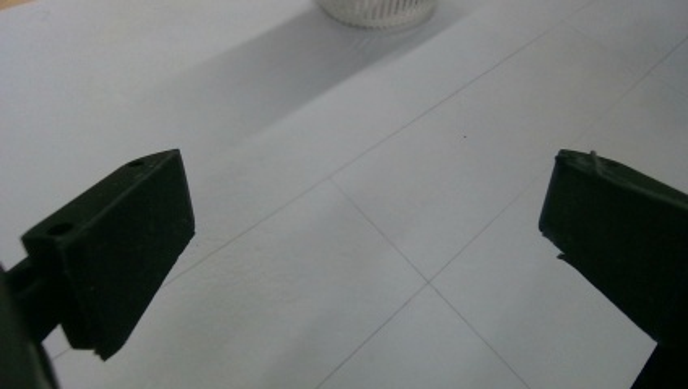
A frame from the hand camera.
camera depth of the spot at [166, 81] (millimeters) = 270
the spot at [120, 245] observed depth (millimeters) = 64
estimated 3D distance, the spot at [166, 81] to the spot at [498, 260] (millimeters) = 271
